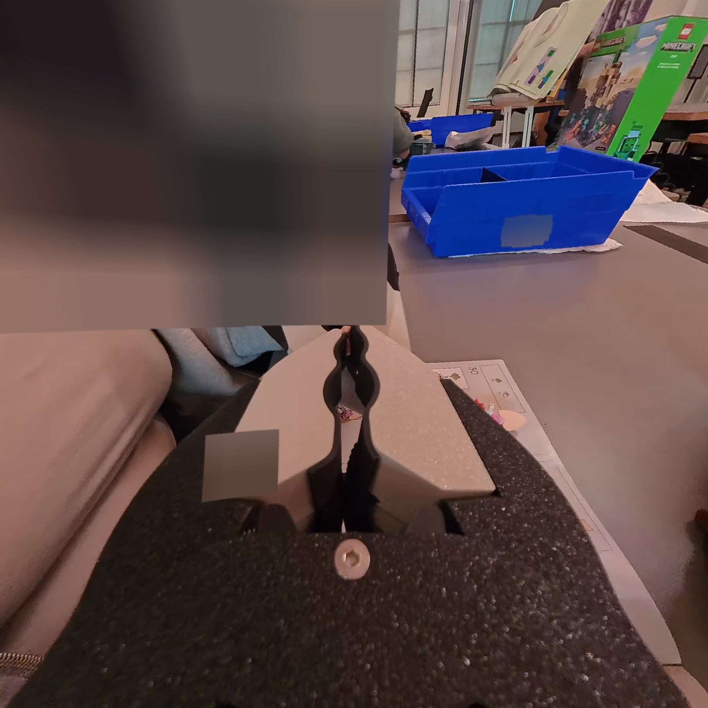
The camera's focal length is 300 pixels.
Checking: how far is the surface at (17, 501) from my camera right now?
Looks like 0.139 m.

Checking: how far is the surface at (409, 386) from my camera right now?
Looks like 0.092 m.

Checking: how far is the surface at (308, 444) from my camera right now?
Looks like 0.073 m.

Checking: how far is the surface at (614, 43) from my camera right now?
Looks like 0.634 m.

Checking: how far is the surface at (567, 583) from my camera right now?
Looks like 0.050 m.

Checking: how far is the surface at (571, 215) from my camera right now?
Looks like 0.414 m.

